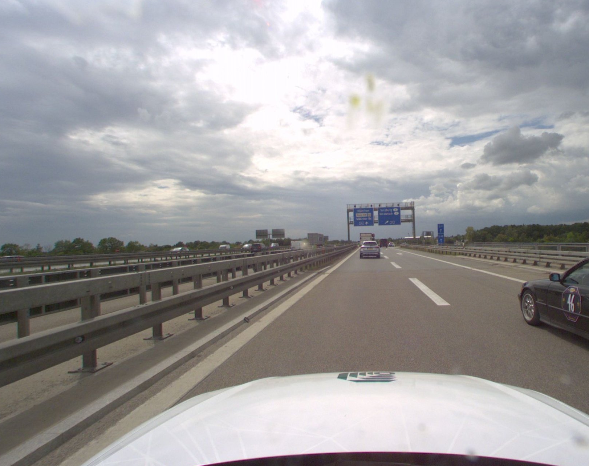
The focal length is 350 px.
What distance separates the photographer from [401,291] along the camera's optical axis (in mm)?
10029

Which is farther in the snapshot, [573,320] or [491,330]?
[491,330]

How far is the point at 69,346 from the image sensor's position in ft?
12.8

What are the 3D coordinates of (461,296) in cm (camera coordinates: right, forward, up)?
(439, 857, -166)

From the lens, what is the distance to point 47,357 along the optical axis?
3595mm

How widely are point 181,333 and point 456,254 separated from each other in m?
30.6

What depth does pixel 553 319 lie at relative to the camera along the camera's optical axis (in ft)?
15.6

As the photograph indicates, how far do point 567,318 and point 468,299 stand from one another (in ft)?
12.2

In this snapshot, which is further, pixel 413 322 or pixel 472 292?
pixel 472 292

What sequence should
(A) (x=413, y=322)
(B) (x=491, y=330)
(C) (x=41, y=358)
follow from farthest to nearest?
(A) (x=413, y=322) > (B) (x=491, y=330) > (C) (x=41, y=358)

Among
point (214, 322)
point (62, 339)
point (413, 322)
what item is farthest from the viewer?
point (214, 322)

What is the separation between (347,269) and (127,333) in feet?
49.7

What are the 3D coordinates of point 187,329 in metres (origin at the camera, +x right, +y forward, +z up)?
(-1.71, 6.32, -1.60)

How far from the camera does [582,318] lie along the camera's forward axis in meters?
4.08

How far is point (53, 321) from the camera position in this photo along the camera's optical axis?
342 inches

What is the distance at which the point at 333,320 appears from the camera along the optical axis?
22.4ft

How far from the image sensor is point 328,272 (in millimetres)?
17650

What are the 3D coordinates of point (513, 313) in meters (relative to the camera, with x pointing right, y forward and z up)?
(4.40, 6.36, -1.60)

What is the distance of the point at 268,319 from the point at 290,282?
577cm

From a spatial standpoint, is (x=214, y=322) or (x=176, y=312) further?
(x=214, y=322)

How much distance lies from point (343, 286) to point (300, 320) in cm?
505

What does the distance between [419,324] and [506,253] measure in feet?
58.1

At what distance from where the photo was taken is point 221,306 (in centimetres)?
839
